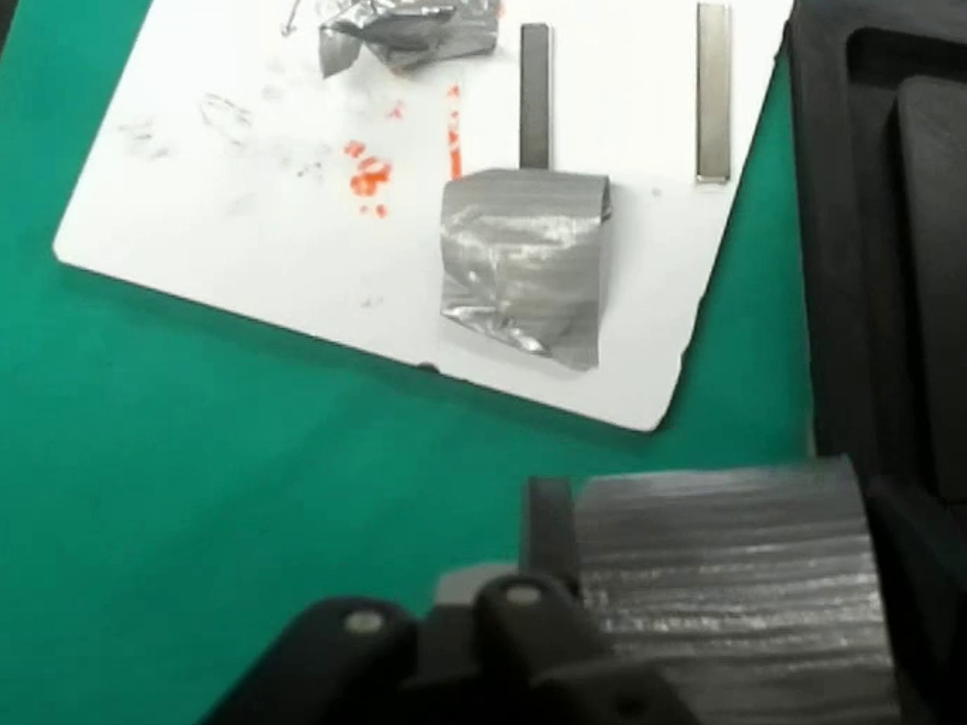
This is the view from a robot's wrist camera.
From where this photo was taken, how far away is the grey masking tape at (x=526, y=216)? Answer: ~11.8 inches
dist the white board at (x=256, y=199) to the grey masking tape at (x=526, y=216)? Answer: ~3.6 inches
In this image, is the grey masking tape at (x=526, y=216) narrower than 0.8 inches? (Y/N) Answer: N
depth from camera for the white board Answer: ~13.0 inches
